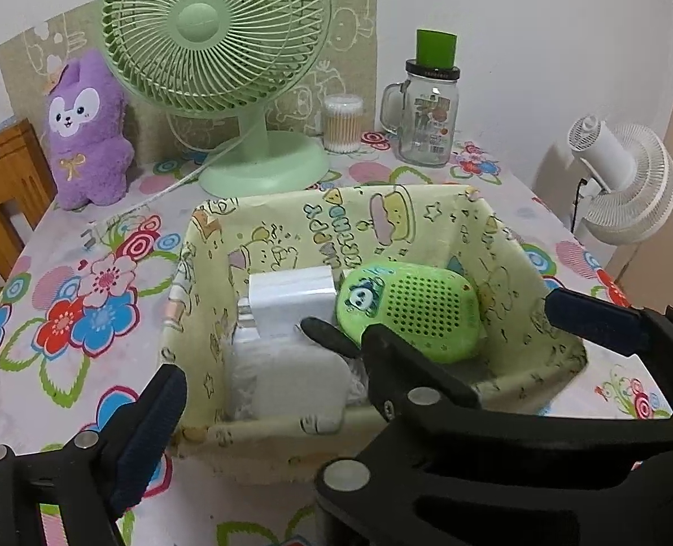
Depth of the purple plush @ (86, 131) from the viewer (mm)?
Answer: 334 millimeters
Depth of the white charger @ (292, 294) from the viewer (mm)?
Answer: 221 millimeters
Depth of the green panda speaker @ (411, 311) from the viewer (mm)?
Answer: 213 millimeters
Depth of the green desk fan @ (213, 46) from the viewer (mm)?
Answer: 232 millimeters
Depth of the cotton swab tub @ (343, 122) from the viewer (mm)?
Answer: 459 millimeters
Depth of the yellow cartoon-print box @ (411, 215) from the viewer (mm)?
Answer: 240 millimeters
